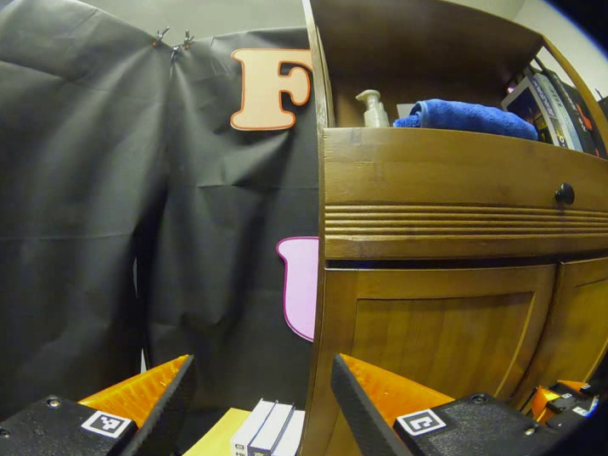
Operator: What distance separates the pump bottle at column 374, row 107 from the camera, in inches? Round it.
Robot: Approximately 19 inches
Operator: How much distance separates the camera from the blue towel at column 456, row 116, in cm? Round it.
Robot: Approximately 26 centimetres
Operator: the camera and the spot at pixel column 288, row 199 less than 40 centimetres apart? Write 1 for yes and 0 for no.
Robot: 0
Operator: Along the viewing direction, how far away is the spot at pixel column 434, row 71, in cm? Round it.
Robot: Approximately 55 centimetres
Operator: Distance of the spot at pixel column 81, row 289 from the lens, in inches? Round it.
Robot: Approximately 13 inches
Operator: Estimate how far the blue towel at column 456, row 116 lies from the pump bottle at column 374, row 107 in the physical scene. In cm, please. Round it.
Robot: Approximately 25 centimetres
